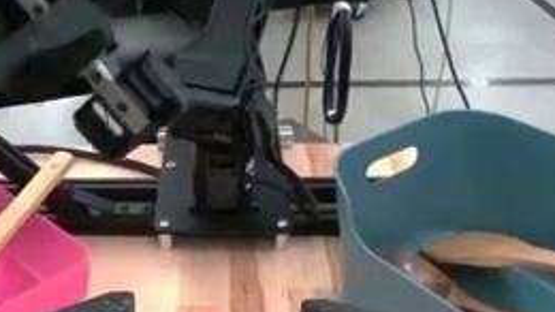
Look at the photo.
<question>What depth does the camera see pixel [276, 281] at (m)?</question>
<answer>roughly 0.597 meters</answer>
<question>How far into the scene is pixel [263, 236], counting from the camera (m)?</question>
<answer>roughly 0.632 meters</answer>
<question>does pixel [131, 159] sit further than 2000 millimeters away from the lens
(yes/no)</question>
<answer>no</answer>
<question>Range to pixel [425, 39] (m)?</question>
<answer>roughly 3.582 meters</answer>
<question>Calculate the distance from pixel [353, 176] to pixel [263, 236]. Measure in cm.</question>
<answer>roughly 11.2 centimeters</answer>
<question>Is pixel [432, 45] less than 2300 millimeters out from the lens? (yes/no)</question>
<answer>no</answer>
